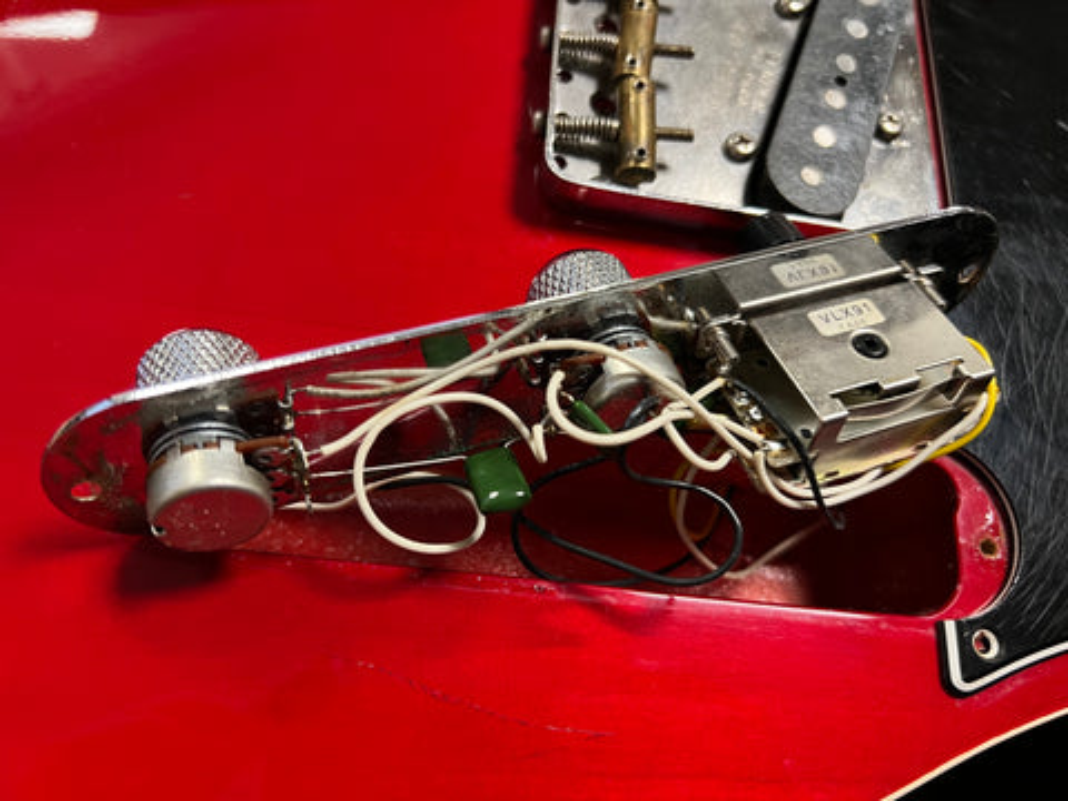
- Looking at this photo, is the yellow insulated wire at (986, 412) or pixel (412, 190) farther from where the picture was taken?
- Pixel (412, 190)
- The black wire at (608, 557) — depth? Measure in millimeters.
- 262 millimeters
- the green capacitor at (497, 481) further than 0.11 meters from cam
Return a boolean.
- True
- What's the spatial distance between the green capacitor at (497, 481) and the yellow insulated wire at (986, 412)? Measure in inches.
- 3.4 inches
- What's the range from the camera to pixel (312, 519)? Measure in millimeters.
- 258 millimeters
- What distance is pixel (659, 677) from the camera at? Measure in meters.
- 0.248 meters
